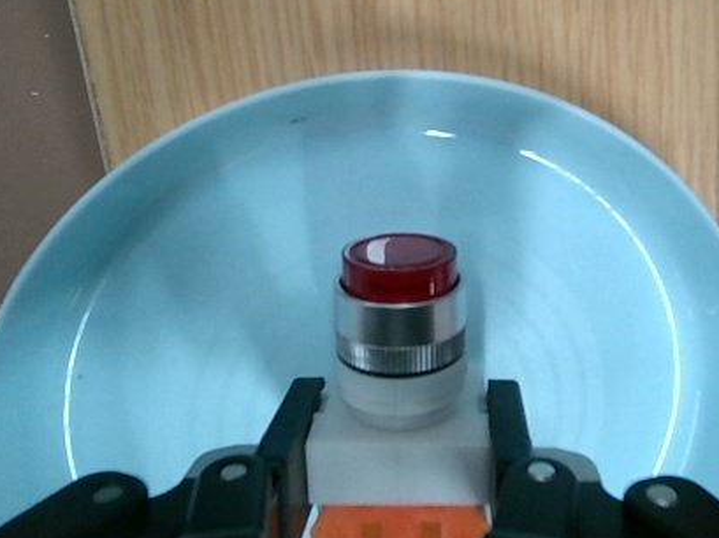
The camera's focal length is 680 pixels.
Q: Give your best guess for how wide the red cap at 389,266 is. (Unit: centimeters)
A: 2.2
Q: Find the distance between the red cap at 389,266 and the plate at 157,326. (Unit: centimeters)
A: 6.5
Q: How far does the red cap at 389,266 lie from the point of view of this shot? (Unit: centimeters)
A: 12.9
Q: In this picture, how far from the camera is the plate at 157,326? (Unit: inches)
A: 6.2
